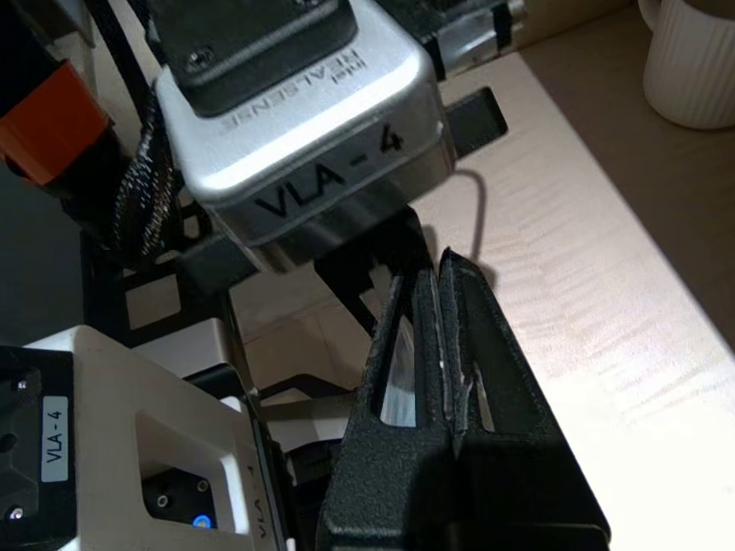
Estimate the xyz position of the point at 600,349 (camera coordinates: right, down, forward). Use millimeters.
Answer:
(149, 47, 331)

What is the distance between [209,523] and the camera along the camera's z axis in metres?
0.454

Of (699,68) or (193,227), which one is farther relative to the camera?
(193,227)

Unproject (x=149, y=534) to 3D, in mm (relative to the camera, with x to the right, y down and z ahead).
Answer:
(-111, 132, 273)

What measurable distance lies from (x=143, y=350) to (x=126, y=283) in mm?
97

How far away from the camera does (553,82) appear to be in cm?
44.3

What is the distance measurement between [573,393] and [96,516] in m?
0.264

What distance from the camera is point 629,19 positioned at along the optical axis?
454 millimetres

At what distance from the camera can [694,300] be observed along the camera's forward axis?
1.080 feet

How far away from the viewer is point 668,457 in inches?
11.52

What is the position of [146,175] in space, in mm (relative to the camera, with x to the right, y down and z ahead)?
(-71, -33, 176)

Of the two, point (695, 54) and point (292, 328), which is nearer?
point (695, 54)

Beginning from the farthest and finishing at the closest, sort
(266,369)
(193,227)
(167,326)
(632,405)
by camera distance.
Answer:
(266,369) > (193,227) > (167,326) > (632,405)

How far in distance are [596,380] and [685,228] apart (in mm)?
127

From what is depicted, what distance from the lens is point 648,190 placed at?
37.4 cm

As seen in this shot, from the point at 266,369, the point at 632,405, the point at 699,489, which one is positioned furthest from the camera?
the point at 266,369

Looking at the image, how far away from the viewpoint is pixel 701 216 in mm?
354

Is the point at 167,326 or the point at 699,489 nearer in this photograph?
the point at 699,489

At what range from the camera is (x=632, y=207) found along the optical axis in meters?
0.371

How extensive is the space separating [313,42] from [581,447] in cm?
28.4

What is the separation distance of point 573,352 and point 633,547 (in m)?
0.114

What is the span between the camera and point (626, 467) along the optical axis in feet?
0.972

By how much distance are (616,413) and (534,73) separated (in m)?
0.293
